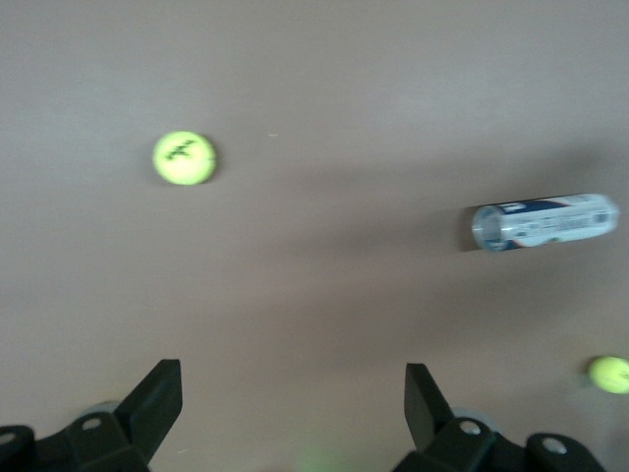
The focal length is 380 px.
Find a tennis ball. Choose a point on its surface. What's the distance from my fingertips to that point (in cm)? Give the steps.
Where the fingertips would meet: pixel (293, 384), depth ≈ 16.4 cm
Tennis ball: pixel (184, 156), depth ≈ 46.7 cm
Forward = object depth - fingertip depth = 46.7 - 16.4 = 30.3 cm
Right of the fingertips ≈ -15.3 cm
Down from the fingertips ≈ -16.5 cm
Total distance = √(forward² + right² + down²) = √(30.3² + (-15.3)² + (-16.5)²) = 37.7 cm
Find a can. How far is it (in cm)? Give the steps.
Location: (529, 223)
Edges: (542, 198), (548, 242)
Apparent size = √((548 - 542)² + (242 - 198)²) = 44 px
Real size ≈ 7.0 cm
Distance = focal length × real size / apparent size = 380 × 7.0 / 44 = 60.5 cm
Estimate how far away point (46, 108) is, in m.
0.481
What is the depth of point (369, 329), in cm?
64.4
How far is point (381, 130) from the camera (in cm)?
57.2
